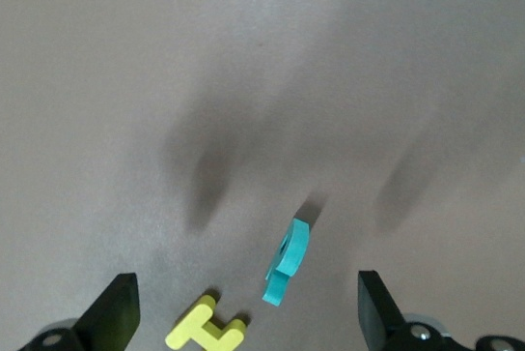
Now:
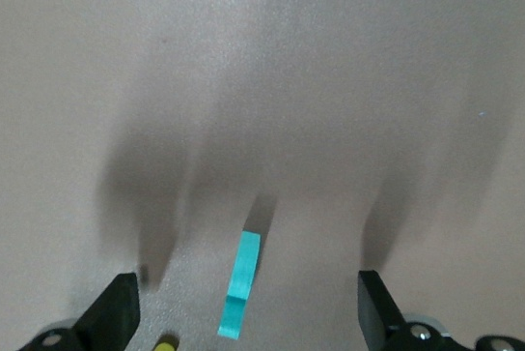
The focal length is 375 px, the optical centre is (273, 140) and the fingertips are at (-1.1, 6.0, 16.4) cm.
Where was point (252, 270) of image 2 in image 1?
[301, 253]
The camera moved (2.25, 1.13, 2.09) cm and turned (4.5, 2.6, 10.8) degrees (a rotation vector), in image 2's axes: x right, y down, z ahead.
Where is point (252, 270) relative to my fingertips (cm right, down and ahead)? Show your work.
Match in image 1: (301, 253)
Lens distortion: small
With the camera's turn undone = (301, 253) rotated by (-4.5, -2.6, -10.8) degrees = (308, 279)
Disparity in x = 308 - 252 = 56 px
Pixels from centre = 308 - 273 = 35 px
Depth = (focal length * move right - pixels from centre * move ahead) / disparity = (375 * 2.25 - 35 * 2.09) / 56 = (843.75 - 73.15) / 56 = 770.6 / 56 = 13.8 cm
Right of the camera = (x - centre x) * depth / focal length = (252 - 273) * 13.8 / 375 = -0.8 cm
Down from the camera = (y - centre y) * depth / focal length = (270 - 140) * 13.8 / 375 = 4.8 cm
Offset = (right, down, depth) - fingertips = (-0.8, 4.8, 13.8) - (-1.1, 6.0, 16.4) = (0.3, -1.2, -2.6) cm
Between the fingers? maybe
